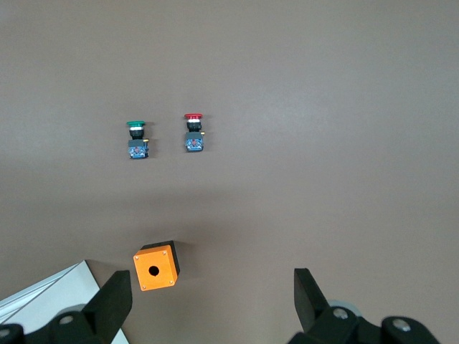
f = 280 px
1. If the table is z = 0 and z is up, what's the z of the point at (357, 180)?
0.0 cm
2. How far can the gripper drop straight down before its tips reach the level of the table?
45.5 cm
